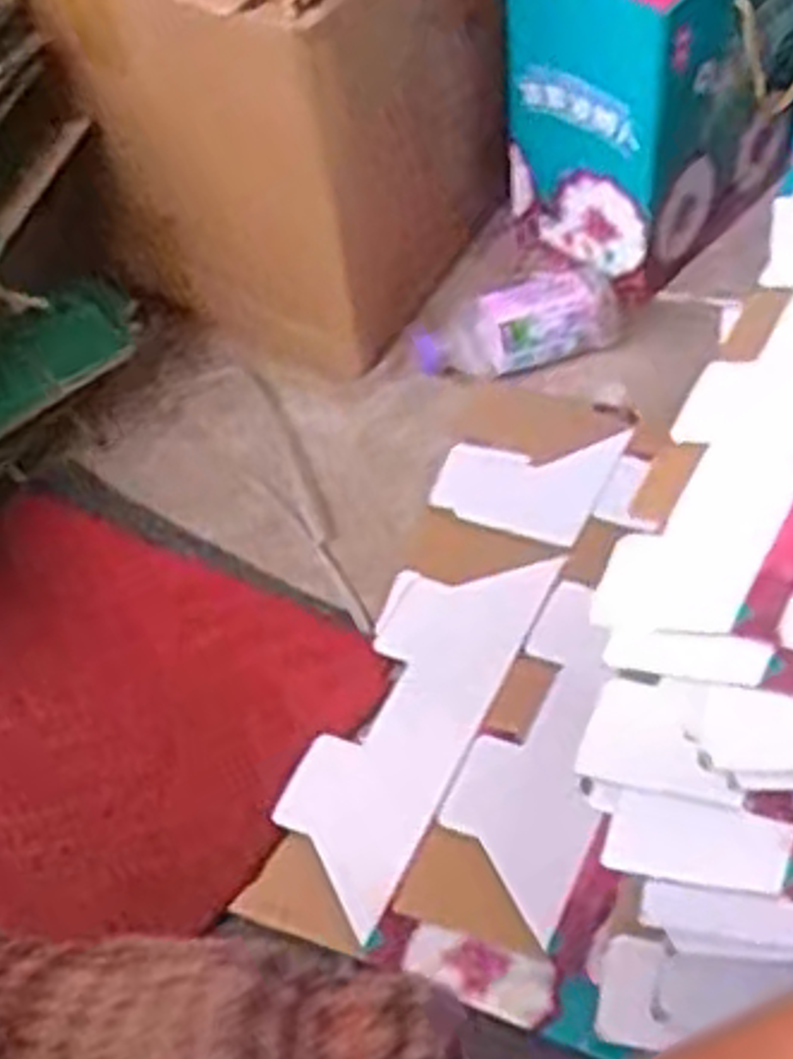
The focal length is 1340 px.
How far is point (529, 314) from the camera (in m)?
1.040
